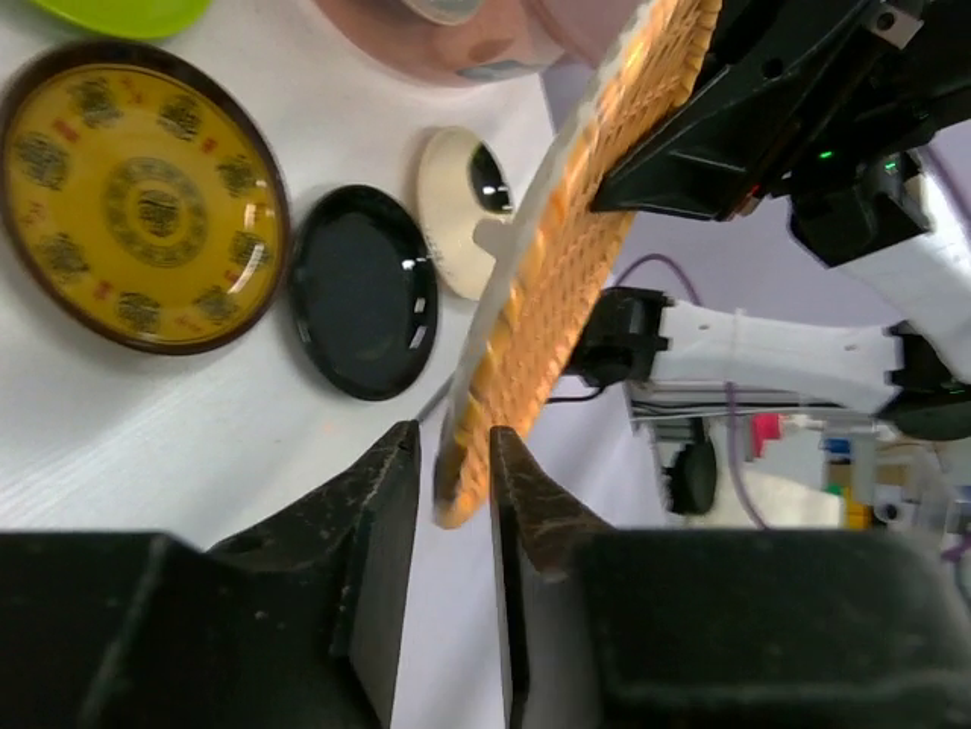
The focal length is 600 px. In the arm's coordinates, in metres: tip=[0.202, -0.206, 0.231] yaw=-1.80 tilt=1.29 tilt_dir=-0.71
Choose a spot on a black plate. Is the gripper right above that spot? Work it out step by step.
Black plate: pixel (361, 277)
Where the gripper would land: (56, 442)
Gap right in the image ≈ 0.179 m
Gap up in the image ≈ 0.120 m
Image right, in the arm's axes = (cos(yaw), sin(yaw)) = (cos(-1.80), sin(-1.80)) = (-0.227, -0.974)
Image up, in the arm's axes = (-sin(yaw), cos(yaw)) = (0.974, -0.227)
Move = gap right · image right + gap up · image up = 0.179 · (-0.227, -0.974) + 0.120 · (0.974, -0.227) = (0.076, -0.202) m
New position = tip + move = (0.202, -0.206) + (0.076, -0.202) = (0.278, -0.408) m
Distance to move = √(0.076² + (-0.202)²) = 0.216 m
Lined up (within 0.02 m)? 0.216 ≥ 0.02, so no
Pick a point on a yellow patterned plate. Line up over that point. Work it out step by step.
Yellow patterned plate: pixel (143, 204)
Where the gripper would land: (56, 442)
Gap right in the image ≈ 0.025 m
Gap up in the image ≈ 0.119 m
Image right, in the arm's axes = (cos(yaw), sin(yaw)) = (cos(-1.80), sin(-1.80)) = (-0.227, -0.974)
Image up, in the arm's axes = (-sin(yaw), cos(yaw)) = (0.974, -0.227)
Move = gap right · image right + gap up · image up = 0.025 · (-0.227, -0.974) + 0.119 · (0.974, -0.227) = (0.110, -0.051) m
New position = tip + move = (0.202, -0.206) + (0.110, -0.051) = (0.312, -0.257) m
Distance to move = √(0.110² + (-0.051)²) = 0.121 m
Lined up before the move (within 0.02 m)? 0.121 ≥ 0.02, so no
